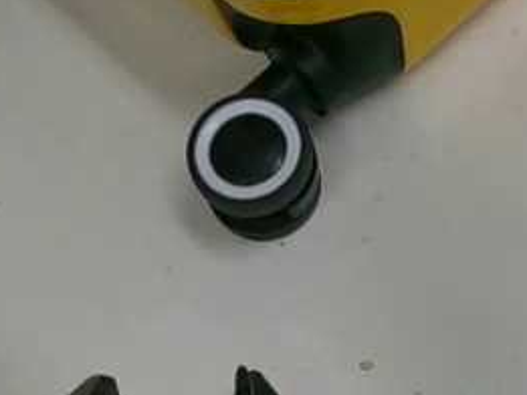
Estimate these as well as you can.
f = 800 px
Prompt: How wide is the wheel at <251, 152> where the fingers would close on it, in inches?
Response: 2.0 inches

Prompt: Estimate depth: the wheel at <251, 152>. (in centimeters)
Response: 33.5 centimeters

